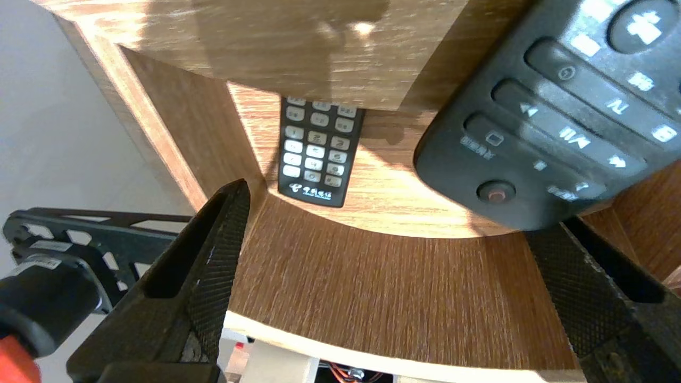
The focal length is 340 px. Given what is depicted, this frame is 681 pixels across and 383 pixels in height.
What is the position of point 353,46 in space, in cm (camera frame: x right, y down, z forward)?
(0.3, -3.5, 8.2)

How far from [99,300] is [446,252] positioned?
391 millimetres

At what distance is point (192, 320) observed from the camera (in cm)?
7.3

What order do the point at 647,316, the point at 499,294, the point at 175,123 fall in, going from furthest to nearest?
1. the point at 499,294
2. the point at 175,123
3. the point at 647,316

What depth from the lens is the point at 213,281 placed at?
84 millimetres

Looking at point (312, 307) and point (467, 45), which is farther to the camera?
point (312, 307)

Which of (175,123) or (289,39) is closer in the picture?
(289,39)

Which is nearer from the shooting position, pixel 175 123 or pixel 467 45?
pixel 467 45

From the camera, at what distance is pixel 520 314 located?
0.758 feet

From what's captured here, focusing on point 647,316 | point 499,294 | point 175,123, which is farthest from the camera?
point 499,294

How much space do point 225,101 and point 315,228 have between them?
0.125 meters

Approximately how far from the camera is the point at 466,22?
7.4 cm

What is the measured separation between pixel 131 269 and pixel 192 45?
38.0 cm

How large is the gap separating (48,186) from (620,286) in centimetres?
102.0

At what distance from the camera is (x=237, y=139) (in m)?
0.234

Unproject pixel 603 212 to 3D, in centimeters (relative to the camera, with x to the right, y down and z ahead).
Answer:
(18.2, 1.4, 23.6)

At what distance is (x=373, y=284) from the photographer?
0.267 metres

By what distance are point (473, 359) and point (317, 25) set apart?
224 mm

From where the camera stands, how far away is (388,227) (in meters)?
0.293

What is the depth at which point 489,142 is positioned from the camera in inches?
3.26

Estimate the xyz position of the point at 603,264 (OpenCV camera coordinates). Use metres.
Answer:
(0.063, 0.017, 0.082)

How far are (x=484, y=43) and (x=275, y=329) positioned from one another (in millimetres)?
214

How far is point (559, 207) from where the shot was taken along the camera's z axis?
8.9 cm
